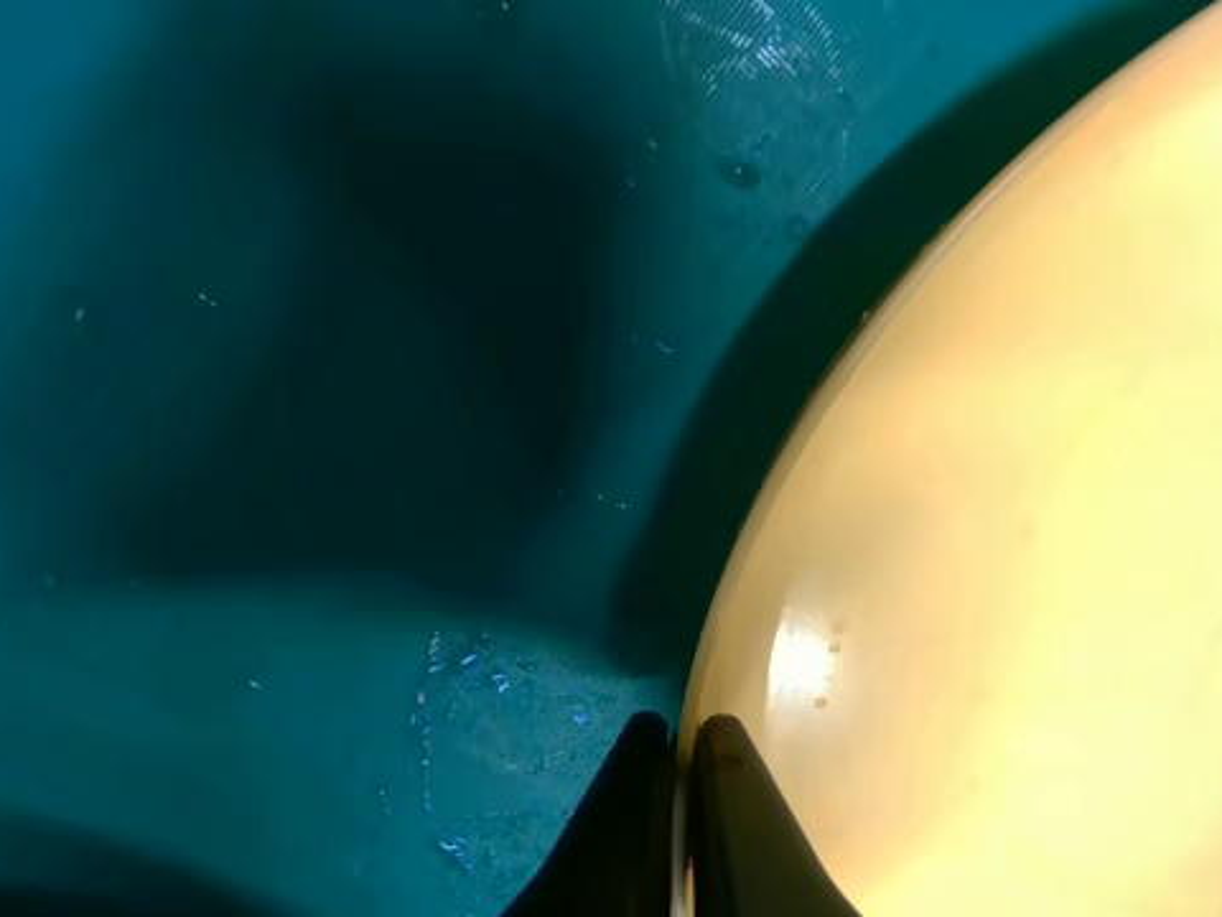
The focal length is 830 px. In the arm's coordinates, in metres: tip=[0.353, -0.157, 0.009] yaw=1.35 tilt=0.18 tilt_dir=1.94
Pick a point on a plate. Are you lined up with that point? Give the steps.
Plate: at (1141, 510)
Going straight down, the gripper lands at: (662, 687)
Offset right in the image ≈ 0.059 m
Offset up in the image ≈ 0.025 m
Image right, in the arm's axes = (cos(yaw), sin(yaw)) = (cos(1.35), sin(1.35)) = (0.219, 0.976)
Image up, in the arm's axes = (-sin(yaw), cos(yaw)) = (-0.976, 0.219)
Move = offset right * image right + offset up * image up = 0.059 * (0.219, 0.976) + 0.025 * (-0.976, 0.219) = (-0.011, 0.063) m
New position = tip + move = (0.353, -0.157) + (-0.011, 0.063) = (0.342, -0.094) m
Length of the move = sqrt((-0.011)^2 + 0.063^2) = 0.064 m
Lined up (within 0.02 m)? 0.064 >= 0.02, so no
